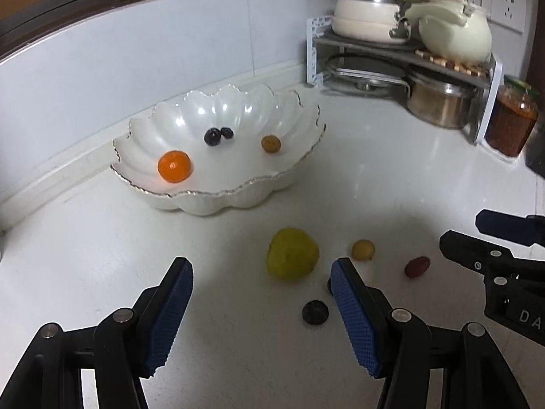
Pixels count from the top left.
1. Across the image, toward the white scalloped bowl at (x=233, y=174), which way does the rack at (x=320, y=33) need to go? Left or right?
left
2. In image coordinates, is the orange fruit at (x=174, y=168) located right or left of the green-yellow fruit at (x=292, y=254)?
left
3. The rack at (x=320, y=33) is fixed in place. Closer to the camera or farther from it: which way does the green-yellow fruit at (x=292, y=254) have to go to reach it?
farther
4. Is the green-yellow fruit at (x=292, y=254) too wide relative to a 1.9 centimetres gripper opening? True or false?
true
